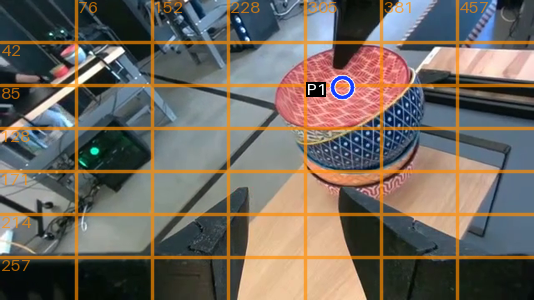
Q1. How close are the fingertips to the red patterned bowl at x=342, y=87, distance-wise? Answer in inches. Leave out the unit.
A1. 6.9

